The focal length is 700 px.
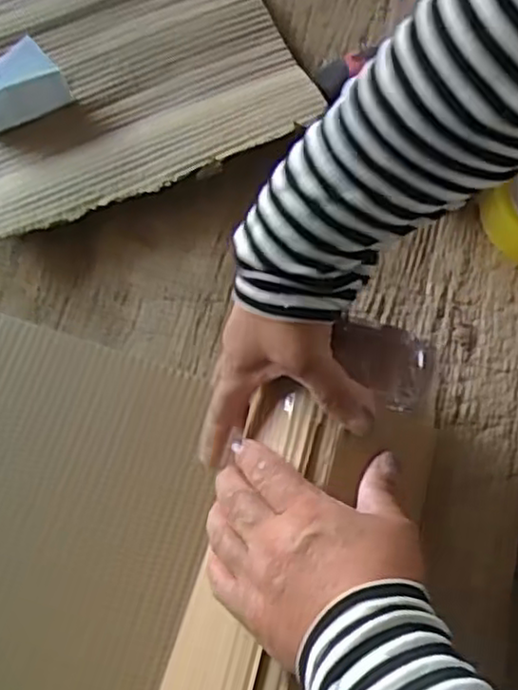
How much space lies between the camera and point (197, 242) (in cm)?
56.7

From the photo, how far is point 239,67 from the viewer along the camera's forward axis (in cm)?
60.5

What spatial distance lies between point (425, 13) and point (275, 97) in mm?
284

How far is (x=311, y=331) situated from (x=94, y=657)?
32.3 centimetres

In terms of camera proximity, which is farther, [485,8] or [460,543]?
[460,543]

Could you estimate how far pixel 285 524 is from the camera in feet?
1.199

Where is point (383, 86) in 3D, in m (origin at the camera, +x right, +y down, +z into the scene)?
(0.057, -0.117, 0.320)

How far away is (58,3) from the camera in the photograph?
63.3 cm

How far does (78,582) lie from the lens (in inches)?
21.71

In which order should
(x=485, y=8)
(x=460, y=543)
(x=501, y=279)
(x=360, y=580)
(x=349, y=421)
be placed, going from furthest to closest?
(x=501, y=279) → (x=460, y=543) → (x=349, y=421) → (x=360, y=580) → (x=485, y=8)

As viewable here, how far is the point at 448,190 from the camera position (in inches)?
13.12

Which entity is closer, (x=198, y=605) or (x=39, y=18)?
(x=198, y=605)

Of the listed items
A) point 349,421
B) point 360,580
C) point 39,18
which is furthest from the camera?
point 39,18

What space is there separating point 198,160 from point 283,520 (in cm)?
31.7

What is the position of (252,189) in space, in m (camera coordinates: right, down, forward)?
(-0.005, -0.125, 0.567)

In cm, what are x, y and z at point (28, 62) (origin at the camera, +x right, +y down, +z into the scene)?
(-18.5, -22.8, 57.6)

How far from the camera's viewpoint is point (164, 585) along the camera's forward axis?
0.557 m

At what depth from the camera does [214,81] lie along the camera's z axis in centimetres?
60.4

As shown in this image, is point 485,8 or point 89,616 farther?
point 89,616

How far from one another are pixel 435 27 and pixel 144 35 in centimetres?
38.5

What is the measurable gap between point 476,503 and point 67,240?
380 millimetres

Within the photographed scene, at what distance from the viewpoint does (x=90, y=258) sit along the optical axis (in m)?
0.570

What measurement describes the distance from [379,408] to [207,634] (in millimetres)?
174
